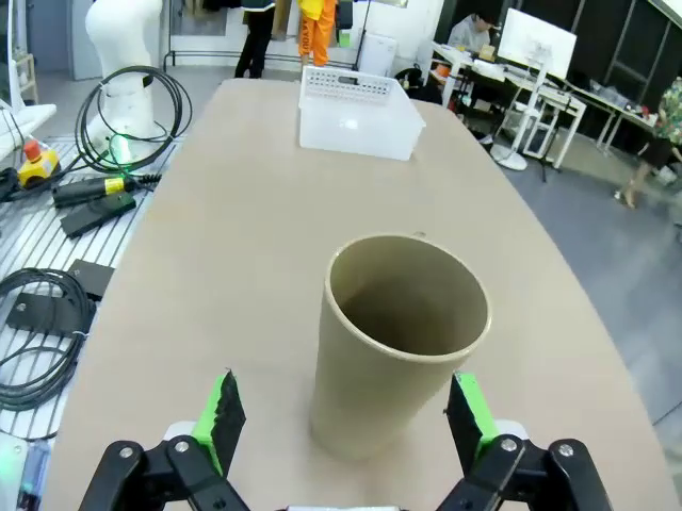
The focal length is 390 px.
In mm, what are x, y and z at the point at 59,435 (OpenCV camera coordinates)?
(-226, 134, 227)

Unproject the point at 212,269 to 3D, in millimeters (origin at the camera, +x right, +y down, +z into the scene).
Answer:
(-137, 2, 390)

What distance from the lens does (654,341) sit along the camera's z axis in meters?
1.755

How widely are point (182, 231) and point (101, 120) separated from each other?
1.642 feet

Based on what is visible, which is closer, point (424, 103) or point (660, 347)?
point (424, 103)

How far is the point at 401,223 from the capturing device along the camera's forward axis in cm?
50.8

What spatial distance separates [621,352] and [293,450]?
2093mm

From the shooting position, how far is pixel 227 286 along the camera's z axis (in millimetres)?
378

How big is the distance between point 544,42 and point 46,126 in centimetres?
400.2

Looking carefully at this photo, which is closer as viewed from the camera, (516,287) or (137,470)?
(137,470)

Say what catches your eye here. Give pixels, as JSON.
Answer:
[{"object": "cup", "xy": [394, 341]}]

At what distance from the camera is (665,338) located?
70.65 inches

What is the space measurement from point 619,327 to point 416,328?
86.79 inches

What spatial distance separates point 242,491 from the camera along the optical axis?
0.238m

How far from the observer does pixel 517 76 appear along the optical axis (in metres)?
2.718

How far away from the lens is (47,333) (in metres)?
0.431

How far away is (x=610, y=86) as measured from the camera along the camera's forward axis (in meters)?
3.838
